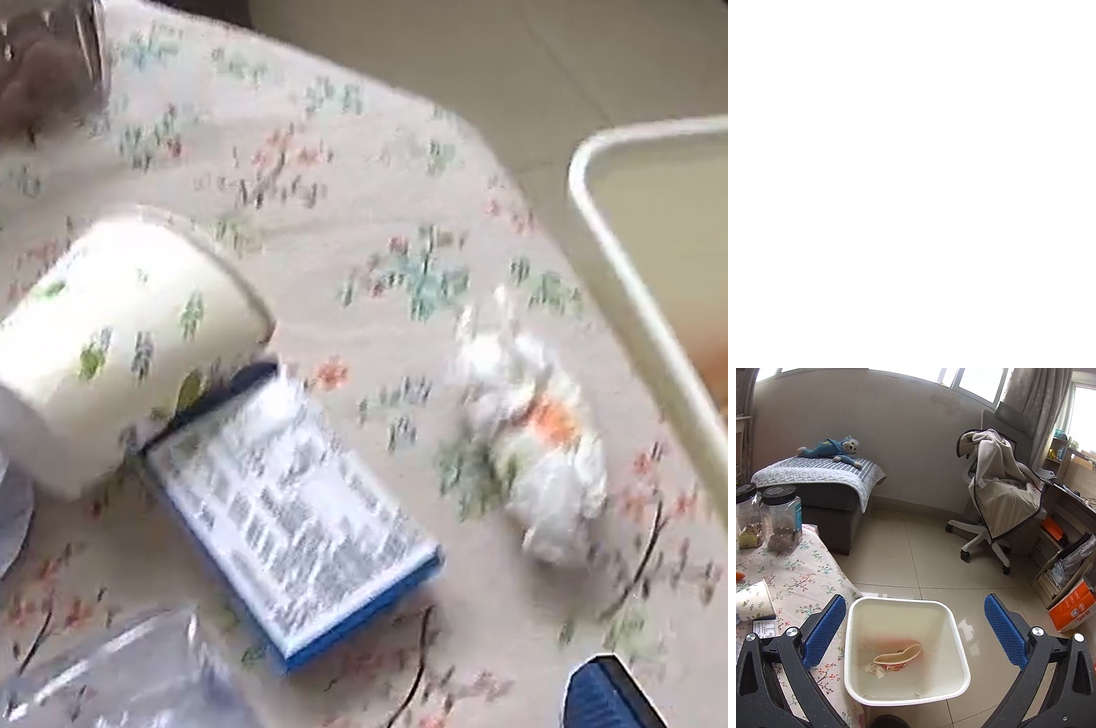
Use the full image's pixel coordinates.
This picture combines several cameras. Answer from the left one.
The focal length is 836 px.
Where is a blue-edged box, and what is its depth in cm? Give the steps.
Location: (290, 521)
Edge pixels: (213, 569), (361, 462)
Apparent size = √((361 - 213)² + (569 - 462)²) = 183 px
Actual size ≈ 5.4 cm
Distance from the camera = focal length × actual size / apparent size = 836 × 5.4 / 183 = 24.7 cm
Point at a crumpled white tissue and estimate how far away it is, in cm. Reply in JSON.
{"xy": [532, 427], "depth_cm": 24.2}
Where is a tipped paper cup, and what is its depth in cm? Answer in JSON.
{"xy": [113, 346], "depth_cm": 23.6}
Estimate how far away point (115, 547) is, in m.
0.264
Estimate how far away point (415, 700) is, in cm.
23.1
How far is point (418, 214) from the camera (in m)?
0.323
